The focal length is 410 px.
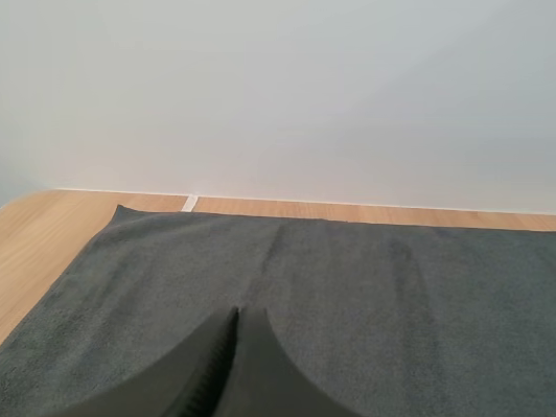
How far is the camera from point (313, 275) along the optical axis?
355 mm

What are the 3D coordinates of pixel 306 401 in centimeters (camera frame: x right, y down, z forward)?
(0.5, 3.2, 6.5)

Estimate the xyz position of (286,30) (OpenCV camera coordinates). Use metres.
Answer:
(0.009, -0.173, 0.399)

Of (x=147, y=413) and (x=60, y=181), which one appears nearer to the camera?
(x=147, y=413)

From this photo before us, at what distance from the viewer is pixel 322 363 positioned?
10.63 inches

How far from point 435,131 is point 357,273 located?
18.9 cm

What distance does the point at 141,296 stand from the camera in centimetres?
33.2

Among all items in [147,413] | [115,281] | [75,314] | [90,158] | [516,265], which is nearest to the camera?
[147,413]

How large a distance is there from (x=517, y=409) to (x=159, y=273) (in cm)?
28.7

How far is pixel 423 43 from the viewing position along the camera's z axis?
1.295 feet

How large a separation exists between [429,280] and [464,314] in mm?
46

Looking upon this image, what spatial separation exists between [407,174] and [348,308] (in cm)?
21.1

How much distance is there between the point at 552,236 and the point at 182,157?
1.379 ft

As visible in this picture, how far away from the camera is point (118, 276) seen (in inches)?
13.89

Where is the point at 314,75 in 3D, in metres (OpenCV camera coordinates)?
(0.037, -0.136, 0.419)

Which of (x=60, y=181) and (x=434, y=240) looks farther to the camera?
(x=60, y=181)

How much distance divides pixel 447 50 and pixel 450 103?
54mm

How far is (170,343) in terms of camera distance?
290mm

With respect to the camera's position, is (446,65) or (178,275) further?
(446,65)

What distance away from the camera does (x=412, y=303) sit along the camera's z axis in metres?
0.333

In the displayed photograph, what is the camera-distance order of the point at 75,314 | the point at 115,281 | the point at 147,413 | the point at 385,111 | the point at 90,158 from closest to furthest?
1. the point at 147,413
2. the point at 75,314
3. the point at 115,281
4. the point at 385,111
5. the point at 90,158

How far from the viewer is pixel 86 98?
0.450m

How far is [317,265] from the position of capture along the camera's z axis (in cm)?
36.8
